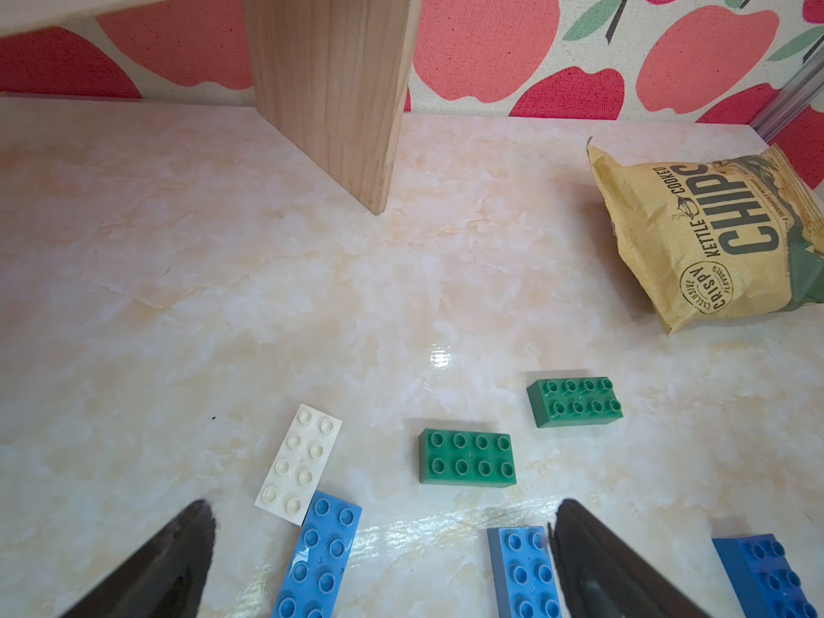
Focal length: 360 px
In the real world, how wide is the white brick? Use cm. 3.2 cm.
